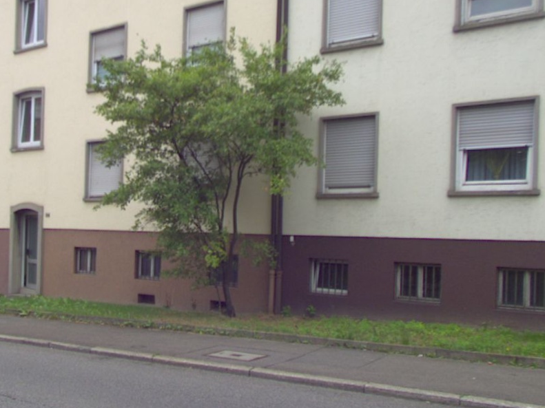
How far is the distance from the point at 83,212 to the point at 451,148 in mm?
9594

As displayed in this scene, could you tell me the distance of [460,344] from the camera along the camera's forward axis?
35.1 feet

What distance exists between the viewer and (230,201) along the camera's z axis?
15.7 m

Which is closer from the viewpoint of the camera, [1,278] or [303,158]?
[303,158]

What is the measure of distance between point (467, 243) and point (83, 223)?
9.83 metres

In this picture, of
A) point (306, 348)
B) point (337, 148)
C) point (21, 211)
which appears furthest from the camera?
point (21, 211)

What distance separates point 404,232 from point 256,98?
375cm

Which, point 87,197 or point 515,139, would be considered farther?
point 87,197

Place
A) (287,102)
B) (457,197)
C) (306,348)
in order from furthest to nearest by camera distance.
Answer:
1. (457,197)
2. (287,102)
3. (306,348)

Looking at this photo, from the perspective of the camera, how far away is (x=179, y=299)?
16.3 meters

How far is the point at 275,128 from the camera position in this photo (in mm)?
12999

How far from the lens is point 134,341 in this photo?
37.2 ft

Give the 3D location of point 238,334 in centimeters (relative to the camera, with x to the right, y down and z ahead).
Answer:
(-60, 217, 1175)

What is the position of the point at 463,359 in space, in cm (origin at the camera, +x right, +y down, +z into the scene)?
(254, 207, 995)

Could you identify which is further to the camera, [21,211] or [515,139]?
[21,211]

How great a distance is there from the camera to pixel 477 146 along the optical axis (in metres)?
13.1

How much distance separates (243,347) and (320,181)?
4.81m

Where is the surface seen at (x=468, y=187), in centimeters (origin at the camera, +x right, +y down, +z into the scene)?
(340, -27, 1318)

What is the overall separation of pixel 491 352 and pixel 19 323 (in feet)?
30.1

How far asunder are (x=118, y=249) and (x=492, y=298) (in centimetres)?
896

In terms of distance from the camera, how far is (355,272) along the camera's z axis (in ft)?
46.1

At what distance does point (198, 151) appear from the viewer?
15.0m

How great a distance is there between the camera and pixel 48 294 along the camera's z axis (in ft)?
61.3
